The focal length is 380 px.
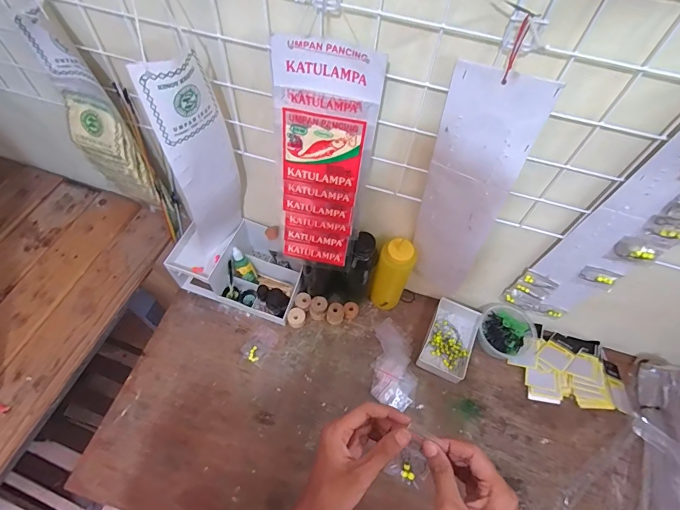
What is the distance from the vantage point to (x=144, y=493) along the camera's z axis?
588mm

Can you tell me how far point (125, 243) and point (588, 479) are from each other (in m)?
0.90

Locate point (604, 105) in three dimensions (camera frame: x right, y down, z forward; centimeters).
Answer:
(26.1, -14.7, 37.8)

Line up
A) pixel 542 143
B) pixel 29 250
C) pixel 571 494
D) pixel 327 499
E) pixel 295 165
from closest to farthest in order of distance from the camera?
pixel 327 499, pixel 542 143, pixel 295 165, pixel 571 494, pixel 29 250

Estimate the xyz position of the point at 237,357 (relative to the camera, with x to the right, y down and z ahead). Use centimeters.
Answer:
(-18.7, 18.7, 70.0)

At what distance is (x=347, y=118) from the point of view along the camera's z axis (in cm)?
43.8

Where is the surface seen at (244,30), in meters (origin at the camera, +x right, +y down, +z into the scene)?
(-0.104, -0.245, 0.418)

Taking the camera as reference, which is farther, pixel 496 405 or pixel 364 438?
pixel 496 405

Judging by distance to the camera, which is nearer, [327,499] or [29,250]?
[327,499]

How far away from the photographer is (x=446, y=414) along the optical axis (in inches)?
26.33

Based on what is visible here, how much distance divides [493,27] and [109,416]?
76.1 cm

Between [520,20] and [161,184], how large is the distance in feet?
1.87

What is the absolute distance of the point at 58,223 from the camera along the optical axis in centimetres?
73.1

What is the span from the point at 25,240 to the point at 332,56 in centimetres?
67.5

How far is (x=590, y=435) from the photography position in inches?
26.03

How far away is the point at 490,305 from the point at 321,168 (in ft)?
1.47

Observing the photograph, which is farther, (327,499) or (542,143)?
(542,143)

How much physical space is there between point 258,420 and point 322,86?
1.741 ft

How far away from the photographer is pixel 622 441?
25.43 inches

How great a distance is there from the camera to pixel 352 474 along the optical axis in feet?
1.21

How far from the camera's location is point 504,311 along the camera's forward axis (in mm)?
720

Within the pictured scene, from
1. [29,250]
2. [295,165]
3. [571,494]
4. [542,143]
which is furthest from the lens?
[29,250]

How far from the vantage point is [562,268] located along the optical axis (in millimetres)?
560
